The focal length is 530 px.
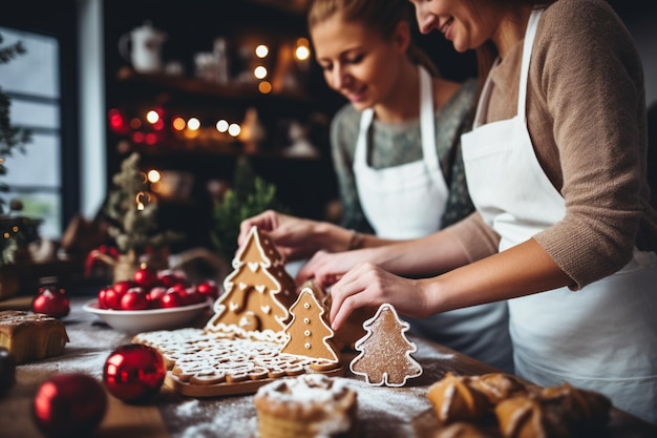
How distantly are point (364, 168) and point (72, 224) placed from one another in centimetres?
116

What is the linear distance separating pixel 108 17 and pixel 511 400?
3.37 meters

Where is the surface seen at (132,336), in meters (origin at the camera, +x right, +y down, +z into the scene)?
(-0.46, 0.27, 1.23)

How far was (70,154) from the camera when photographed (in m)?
3.43

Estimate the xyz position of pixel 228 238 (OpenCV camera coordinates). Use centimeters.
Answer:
(-33, 7, 176)

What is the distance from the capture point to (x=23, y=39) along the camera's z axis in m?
3.19

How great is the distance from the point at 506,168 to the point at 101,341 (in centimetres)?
98

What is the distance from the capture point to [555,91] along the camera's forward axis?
96 centimetres

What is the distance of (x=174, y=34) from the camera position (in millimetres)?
3605

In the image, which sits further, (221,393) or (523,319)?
(523,319)

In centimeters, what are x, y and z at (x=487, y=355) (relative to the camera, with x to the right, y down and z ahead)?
(51, 44, 170)

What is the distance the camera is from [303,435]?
635 mm

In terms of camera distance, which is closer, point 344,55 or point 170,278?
point 170,278

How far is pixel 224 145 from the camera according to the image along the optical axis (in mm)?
3678

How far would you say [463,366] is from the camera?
39.0 inches

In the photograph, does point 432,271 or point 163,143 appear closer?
point 432,271

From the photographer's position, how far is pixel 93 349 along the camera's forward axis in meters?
1.10

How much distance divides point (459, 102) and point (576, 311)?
911 millimetres

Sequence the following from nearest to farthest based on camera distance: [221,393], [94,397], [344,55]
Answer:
[94,397] < [221,393] < [344,55]

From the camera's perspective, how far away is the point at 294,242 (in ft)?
5.07

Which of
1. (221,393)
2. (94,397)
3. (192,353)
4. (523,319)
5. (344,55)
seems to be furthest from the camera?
(344,55)

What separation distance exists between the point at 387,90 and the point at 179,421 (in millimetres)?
1419

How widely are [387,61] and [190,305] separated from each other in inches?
41.9
